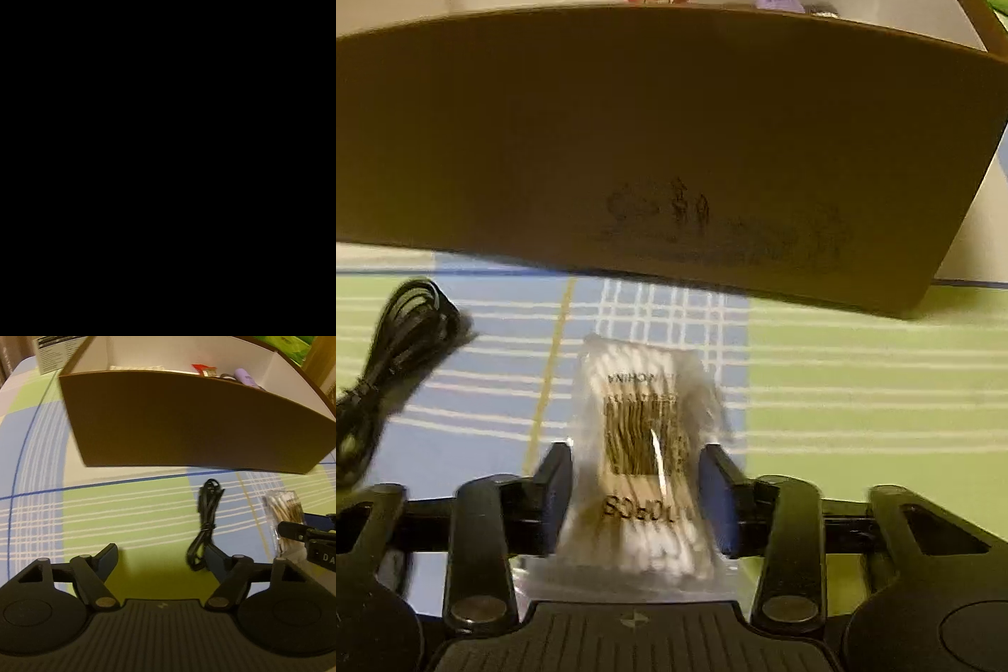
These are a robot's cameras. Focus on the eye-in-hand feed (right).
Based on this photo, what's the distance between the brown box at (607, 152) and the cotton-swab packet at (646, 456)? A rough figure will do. roughly 0.09 meters
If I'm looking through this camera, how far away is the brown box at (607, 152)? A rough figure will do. Estimated at 0.16 meters.
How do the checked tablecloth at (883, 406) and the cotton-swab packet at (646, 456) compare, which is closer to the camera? The cotton-swab packet, it seems.
